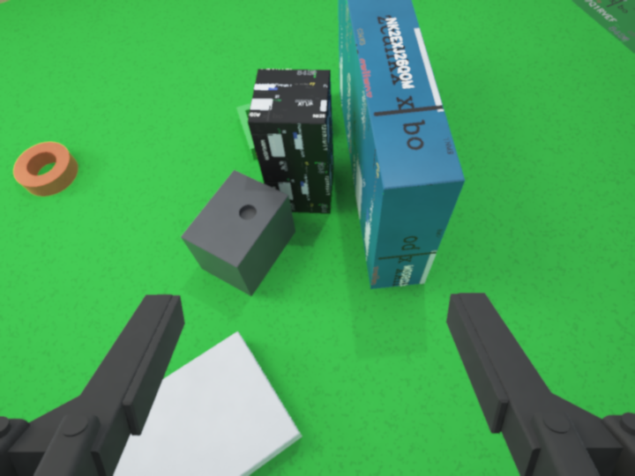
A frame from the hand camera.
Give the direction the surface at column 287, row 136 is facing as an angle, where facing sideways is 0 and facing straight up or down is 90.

0 degrees.

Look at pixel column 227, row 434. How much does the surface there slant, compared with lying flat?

0 degrees.

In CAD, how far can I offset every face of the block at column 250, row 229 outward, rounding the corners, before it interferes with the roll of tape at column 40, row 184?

19 cm.

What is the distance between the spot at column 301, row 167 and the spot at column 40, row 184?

29 cm.

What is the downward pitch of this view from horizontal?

62 degrees.

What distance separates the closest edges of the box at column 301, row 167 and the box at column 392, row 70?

2 cm.

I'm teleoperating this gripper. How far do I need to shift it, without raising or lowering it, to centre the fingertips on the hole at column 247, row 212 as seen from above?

17 cm.

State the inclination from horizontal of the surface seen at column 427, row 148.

0 degrees.

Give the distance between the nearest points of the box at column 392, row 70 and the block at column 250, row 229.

6 cm.

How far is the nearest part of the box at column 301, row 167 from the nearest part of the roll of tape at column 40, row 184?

22 cm.

